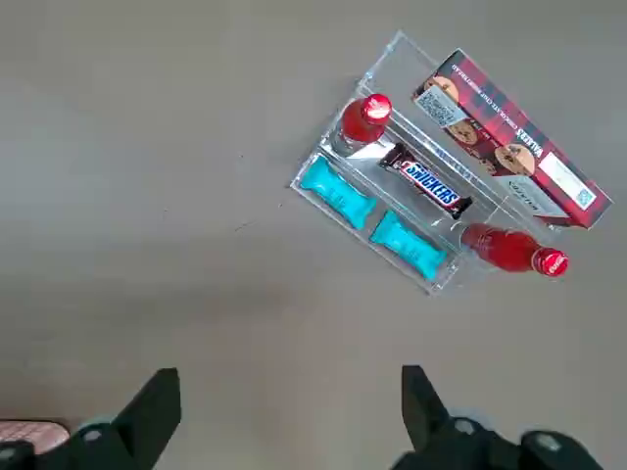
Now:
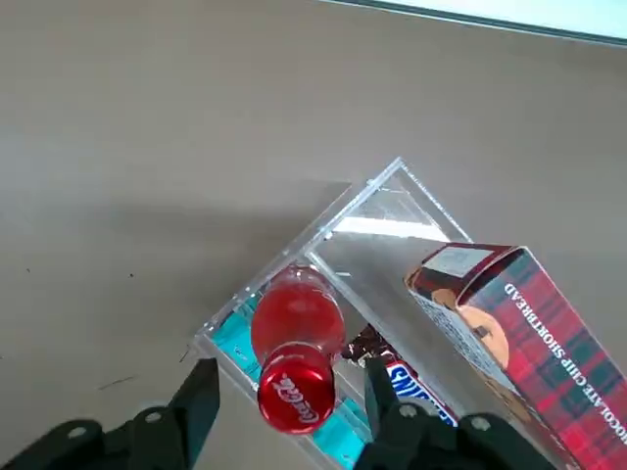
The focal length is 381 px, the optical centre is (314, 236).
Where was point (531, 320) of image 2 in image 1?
[465, 79]
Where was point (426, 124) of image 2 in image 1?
[412, 28]
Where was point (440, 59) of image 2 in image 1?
out of view
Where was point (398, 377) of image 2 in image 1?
[415, 170]
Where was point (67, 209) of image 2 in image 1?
[197, 119]
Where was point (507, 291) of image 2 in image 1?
[453, 68]
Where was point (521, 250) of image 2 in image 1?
[457, 50]
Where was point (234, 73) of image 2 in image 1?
[286, 15]
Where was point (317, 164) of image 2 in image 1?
[347, 66]
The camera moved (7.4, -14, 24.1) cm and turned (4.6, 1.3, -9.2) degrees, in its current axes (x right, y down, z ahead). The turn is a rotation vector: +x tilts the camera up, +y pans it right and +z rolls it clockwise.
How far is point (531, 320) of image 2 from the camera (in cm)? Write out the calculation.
Match in image 1: (465, 79)
Lens distortion: small
Without the rotation = (465, 79) rotated by (-4.6, -1.3, 9.2) degrees = (471, 139)
Parallax in y = 139 - 320 = -181 px
Pixels from centre = 139 - 236 = -97 px
Depth = (focal length * move down - pixels from centre * move ahead) / parallax = (381 * (-14) - (-97) * 24.1) / (-181) = (-5334 - (-2337.7)) / (-181) = -2996.3 / (-181) = 16.6 cm
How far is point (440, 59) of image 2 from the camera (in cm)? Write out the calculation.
Match in image 1: out of view, so can't triangulate
Estimated depth ~ 39.2 cm
